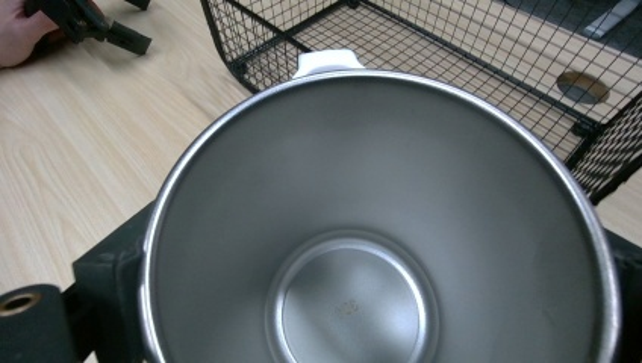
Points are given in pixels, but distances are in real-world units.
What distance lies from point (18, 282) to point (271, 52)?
1.020 feet

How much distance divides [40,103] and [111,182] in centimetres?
14.7

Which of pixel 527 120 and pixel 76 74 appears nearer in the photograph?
pixel 527 120

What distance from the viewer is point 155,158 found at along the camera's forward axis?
11.95 inches

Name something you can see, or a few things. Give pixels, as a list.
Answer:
- cup [364, 250]
- wire basket [455, 61]

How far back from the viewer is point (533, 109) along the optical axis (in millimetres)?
320

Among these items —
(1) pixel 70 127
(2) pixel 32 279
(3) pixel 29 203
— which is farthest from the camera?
(1) pixel 70 127

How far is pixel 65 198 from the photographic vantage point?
0.283m

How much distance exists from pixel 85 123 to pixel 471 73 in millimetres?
402

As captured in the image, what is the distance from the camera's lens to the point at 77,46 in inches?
15.50

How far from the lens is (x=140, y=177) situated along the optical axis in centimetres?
29.2

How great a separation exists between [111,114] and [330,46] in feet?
0.806

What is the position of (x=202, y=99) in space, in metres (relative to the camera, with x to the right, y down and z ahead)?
(-0.123, -0.085, 0.341)

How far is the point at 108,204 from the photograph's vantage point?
27.9 cm

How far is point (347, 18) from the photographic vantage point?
407 mm

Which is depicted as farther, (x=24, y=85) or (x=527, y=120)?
(x=24, y=85)

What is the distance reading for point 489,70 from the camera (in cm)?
35.0

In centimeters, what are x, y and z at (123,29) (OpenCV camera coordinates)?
(-21.1, -16.3, 35.0)
